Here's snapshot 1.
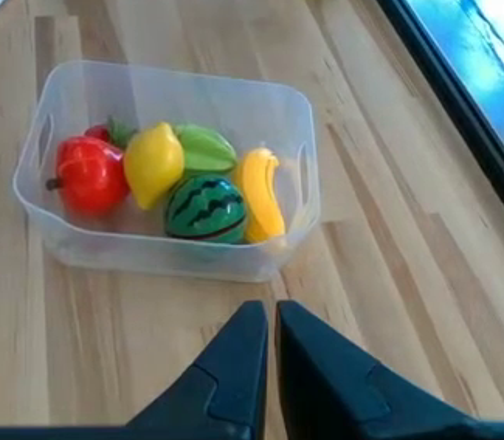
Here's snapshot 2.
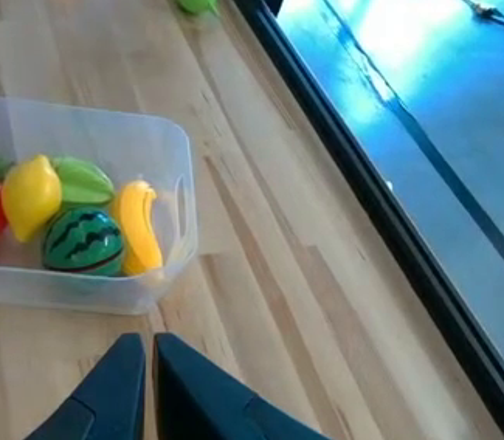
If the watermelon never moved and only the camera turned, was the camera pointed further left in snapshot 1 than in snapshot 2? Yes.
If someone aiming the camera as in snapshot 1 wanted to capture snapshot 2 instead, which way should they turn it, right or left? Right.
